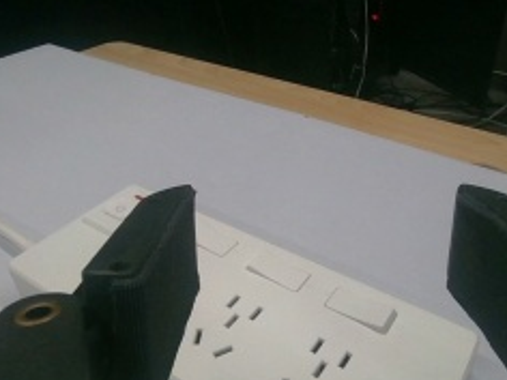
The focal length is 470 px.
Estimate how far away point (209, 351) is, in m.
0.19
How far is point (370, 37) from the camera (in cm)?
202.6
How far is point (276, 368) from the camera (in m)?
0.18
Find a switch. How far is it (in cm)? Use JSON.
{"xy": [368, 312], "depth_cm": 20.3}
